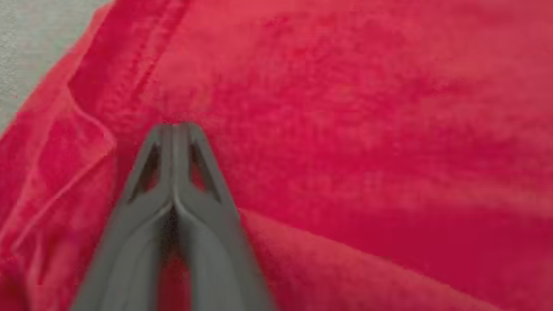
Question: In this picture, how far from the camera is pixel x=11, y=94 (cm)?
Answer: 20.0 cm

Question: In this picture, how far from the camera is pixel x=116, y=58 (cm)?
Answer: 12.4 cm

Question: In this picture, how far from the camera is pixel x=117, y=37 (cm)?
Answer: 12.6 cm

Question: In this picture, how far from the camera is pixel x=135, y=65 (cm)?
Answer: 12.4 cm

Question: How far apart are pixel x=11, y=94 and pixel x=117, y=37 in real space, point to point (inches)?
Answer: 4.4 in

